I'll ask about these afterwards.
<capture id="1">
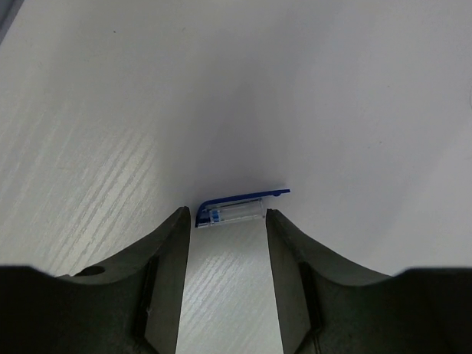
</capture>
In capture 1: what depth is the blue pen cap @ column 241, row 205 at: About 15.8 centimetres from the camera.
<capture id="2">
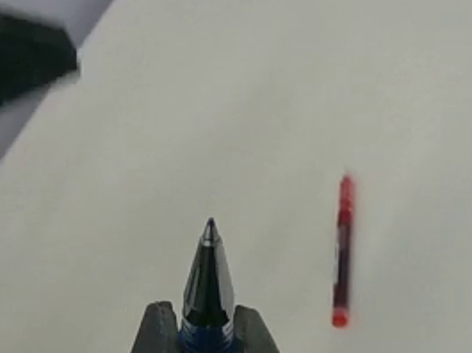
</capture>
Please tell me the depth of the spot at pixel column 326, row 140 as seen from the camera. It's about 54.4 centimetres away.
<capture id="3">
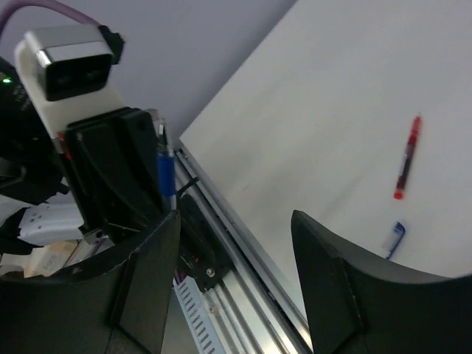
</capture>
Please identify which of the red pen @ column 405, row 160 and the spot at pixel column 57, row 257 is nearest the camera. The red pen @ column 405, row 160 is closest.
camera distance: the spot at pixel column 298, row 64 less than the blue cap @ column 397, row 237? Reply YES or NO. NO
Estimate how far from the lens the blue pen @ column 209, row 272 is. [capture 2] 10.6 centimetres or so.
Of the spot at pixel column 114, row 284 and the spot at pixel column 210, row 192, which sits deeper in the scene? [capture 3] the spot at pixel column 210, row 192
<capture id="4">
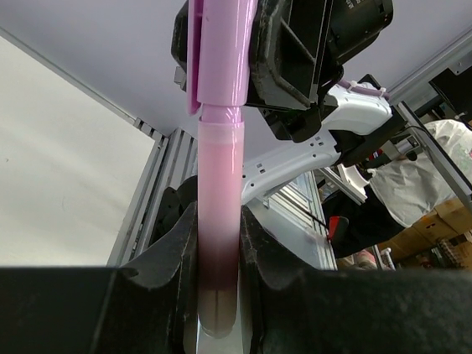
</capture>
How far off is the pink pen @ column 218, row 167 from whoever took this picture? Somewhere near 9.8 centimetres.
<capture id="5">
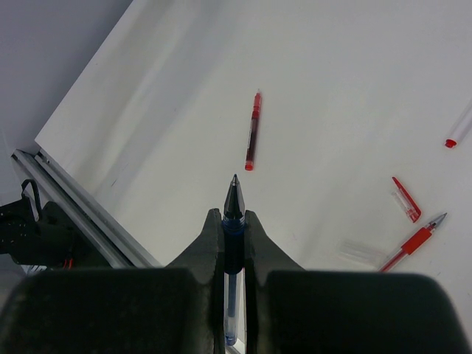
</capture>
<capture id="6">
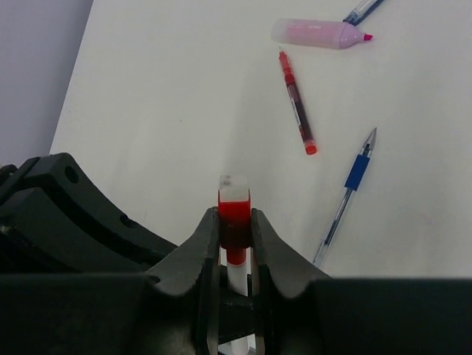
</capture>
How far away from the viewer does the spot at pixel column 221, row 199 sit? 13.1 centimetres from the camera.
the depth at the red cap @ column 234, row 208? It's about 13.2 centimetres away.
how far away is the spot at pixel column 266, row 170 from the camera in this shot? The depth is 32.4 centimetres.
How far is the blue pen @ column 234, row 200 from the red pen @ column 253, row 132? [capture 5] Estimated: 29.3 centimetres.
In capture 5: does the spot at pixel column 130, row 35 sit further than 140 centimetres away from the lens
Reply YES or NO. NO
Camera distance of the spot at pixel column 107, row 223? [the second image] The camera is 62.5 centimetres from the spot at pixel column 107, row 223.
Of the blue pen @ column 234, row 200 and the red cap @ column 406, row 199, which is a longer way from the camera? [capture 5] Farther: the red cap
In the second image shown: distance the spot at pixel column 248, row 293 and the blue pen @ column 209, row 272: It's about 40.0 centimetres.
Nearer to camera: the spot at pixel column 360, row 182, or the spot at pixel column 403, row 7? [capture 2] It's the spot at pixel column 360, row 182.
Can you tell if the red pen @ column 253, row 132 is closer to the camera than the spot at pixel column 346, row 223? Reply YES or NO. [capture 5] NO
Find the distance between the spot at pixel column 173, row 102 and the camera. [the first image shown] It's roughly 14.4 centimetres from the lens.
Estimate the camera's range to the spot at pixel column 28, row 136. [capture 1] I'd say 13.8 centimetres.
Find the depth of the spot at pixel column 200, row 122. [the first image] Roughly 14.7 centimetres from the viewpoint.
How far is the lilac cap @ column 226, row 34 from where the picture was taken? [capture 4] I'd say 8.5 centimetres.
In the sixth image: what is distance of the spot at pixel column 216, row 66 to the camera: That's 39.2 centimetres.
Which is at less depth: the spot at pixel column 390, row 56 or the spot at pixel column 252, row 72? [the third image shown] the spot at pixel column 390, row 56
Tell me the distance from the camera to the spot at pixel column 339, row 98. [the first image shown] Somewhere near 15.4 centimetres.
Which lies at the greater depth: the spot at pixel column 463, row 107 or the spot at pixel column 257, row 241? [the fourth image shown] The more distant is the spot at pixel column 463, row 107.
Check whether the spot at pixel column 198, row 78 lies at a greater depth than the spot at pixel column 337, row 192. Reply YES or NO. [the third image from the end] NO
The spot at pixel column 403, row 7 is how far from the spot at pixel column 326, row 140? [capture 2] Roughly 13.2 centimetres in a straight line.
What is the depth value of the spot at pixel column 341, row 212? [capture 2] I'd say 49.0 centimetres.
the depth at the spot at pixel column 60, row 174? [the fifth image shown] Somewhere near 55.9 centimetres.
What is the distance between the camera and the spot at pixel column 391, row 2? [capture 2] I'd say 59.3 centimetres.
